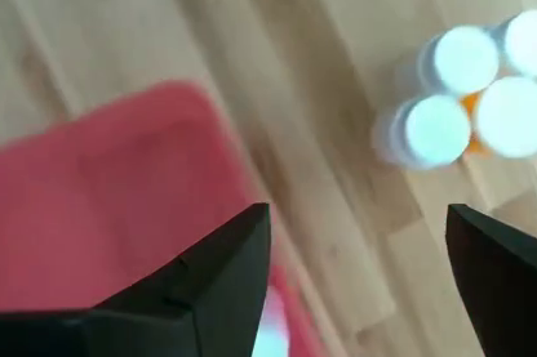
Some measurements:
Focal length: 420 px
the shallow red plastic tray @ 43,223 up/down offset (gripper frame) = 0.077 m down
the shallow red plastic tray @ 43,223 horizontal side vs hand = left
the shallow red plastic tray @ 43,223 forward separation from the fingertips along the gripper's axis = 0.125 m
